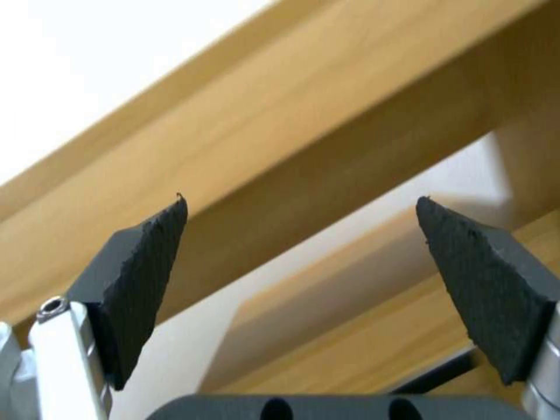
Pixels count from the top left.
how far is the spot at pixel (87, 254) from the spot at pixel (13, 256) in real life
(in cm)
6.2 centimetres
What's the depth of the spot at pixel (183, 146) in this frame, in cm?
21.0 centimetres
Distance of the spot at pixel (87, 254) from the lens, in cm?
21.5 centimetres
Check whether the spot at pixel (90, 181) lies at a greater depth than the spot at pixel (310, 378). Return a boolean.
false
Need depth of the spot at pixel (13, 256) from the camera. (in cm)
22.0 centimetres
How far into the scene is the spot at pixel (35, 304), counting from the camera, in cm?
21.6 centimetres
